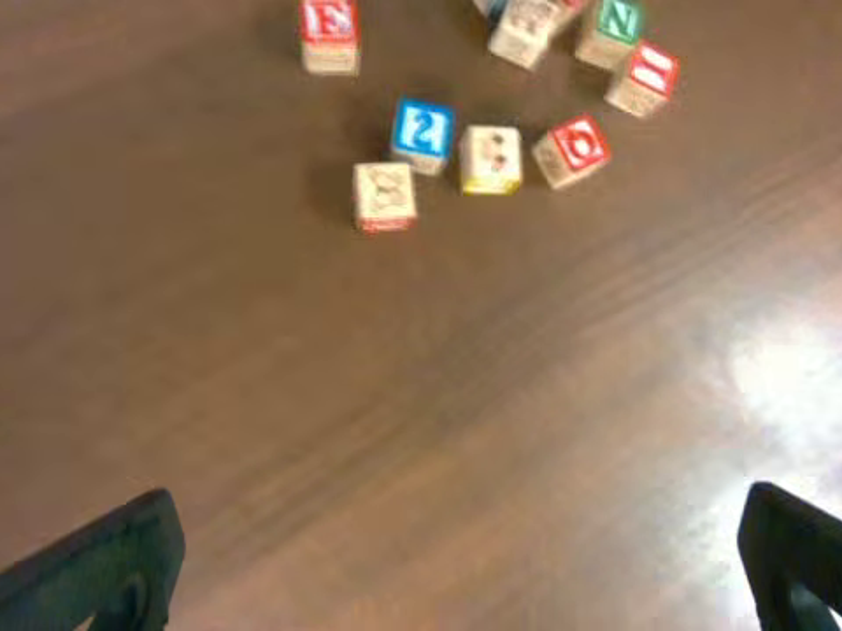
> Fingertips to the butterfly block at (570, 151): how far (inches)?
about 11.3 inches
